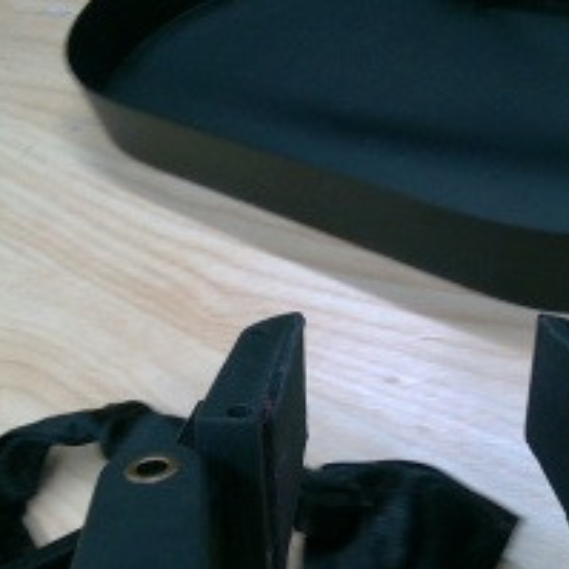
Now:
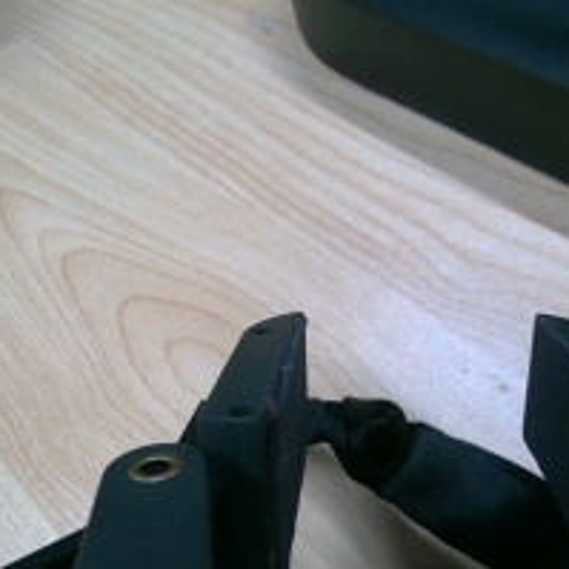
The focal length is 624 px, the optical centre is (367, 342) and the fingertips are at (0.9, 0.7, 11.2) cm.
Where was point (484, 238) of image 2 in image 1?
[238, 274]
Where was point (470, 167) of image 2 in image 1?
[231, 220]
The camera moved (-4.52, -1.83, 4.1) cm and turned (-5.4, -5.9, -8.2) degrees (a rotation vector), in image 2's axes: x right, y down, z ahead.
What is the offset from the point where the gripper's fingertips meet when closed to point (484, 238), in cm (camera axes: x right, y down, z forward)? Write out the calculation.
In image 1: (238, 274)
Lens distortion: small
Corrected for the turn = (238, 274) rotated by (5.4, 5.9, 8.2) degrees = (317, 202)
Shift in x = 317 − 484 = -167 px
Pixels from centre = 317 − 367 = -50 px
Depth = (focal length × move right − pixels from centre × move ahead) ÷ shift = (624 × (-4.52) − (-50) × 4.1) ÷ (-167) = (-2820.48 − (-205)) ÷ (-167) = -2615.48 ÷ (-167) = 15.7 cm
Right of the camera = (x − centre x) × depth ÷ focal length = (484 − 367) × 15.7 ÷ 624 = 2.9 cm
Down from the camera = (y − centre y) × depth ÷ focal length = (238 − 342) × 15.7 ÷ 624 = -2.6 cm
Offset = (right, down, depth) − fingertips = (2.9, -2.6, 15.7) − (0.9, 0.7, 11.2) = (2.0, -3.3, 4.5) cm
Would closing now pinch that exact spot? no
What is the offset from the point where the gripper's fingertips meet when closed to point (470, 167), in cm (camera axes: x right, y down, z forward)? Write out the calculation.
In image 1: (231, 220)
Lens distortion: small
Corrected for the turn = (231, 220) rotated by (5.4, 5.9, 8.2) degrees = (317, 146)
Shift in x = 317 − 470 = -153 px
Pixels from centre = 317 − 367 = -50 px
Depth = (focal length × move right − pixels from centre × move ahead) ÷ shift = (624 × (-4.52) − (-50) × 4.1) ÷ (-153) = (-2820.48 − (-205)) ÷ (-153) = -2615.48 ÷ (-153) = 17.1 cm
Right of the camera = (x − centre x) × depth ÷ focal length = (470 − 367) × 17.1 ÷ 624 = 2.8 cm
Down from the camera = (y − centre y) × depth ÷ focal length = (167 − 342) × 17.1 ÷ 624 = -4.8 cm
Offset = (right, down, depth) − fingertips = (2.8, -4.8, 17.1) − (0.9, 0.7, 11.2) = (1.9, -5.5, 5.9) cm
Would closing now pinch that exact spot? no
